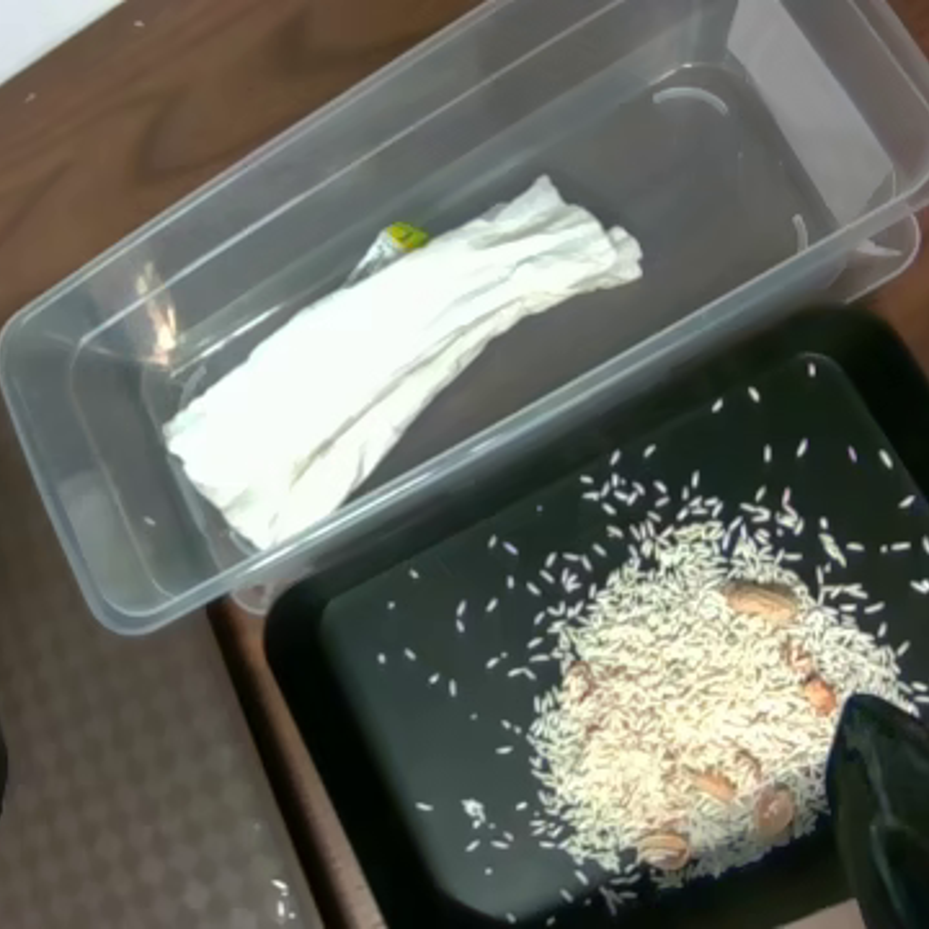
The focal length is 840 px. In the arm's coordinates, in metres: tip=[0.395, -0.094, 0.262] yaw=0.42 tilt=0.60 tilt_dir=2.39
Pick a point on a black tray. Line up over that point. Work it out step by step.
Black tray: pixel (439, 620)
Spot straight below the gripper: (572, 620)
Gap right in the picture ~ -0.057 m
Gap up in the picture ~ -0.001 m
Picture right, in the arm's axes = (cos(yaw), sin(yaw)) = (cos(0.42), sin(0.42)) = (0.913, 0.408)
Picture up, in the arm's axes = (-sin(yaw), cos(yaw)) = (-0.408, 0.913)
Move = gap right * picture right + gap up * picture up = -0.057 * (0.913, 0.408) + (-0.001) * (-0.408, 0.913) = (-0.052, -0.024) m
Target = tip + move = (0.395, -0.094) + (-0.052, -0.024) = (0.343, -0.118) m
Length of the move = sqrt((-0.052)**2 + (-0.024)**2) = 0.057 m
Lined up before moving (within 0.02 m)? 0.057 >= 0.02, so no
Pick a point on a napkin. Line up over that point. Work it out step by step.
Napkin: pixel (390, 365)
Spot straight below the gripper: (572, 620)
Gap right in the picture ~ -0.068 m
Gap up in the picture ~ 0.103 m
Picture right, in the arm's axes = (cos(yaw), sin(yaw)) = (cos(0.42), sin(0.42)) = (0.913, 0.408)
Picture up, in the arm's axes = (-sin(yaw), cos(yaw)) = (-0.408, 0.913)
Move = gap right * picture right + gap up * picture up = -0.068 * (0.913, 0.408) + 0.103 * (-0.408, 0.913) = (-0.104, 0.066) m
Target = tip + move = (0.395, -0.094) + (-0.104, 0.066) = (0.291, -0.028) m
Length of the move = sqrt((-0.104)**2 + 0.066**2) = 0.123 m
Lined up before moving (within 0.02 m)? 0.123 >= 0.02, so no
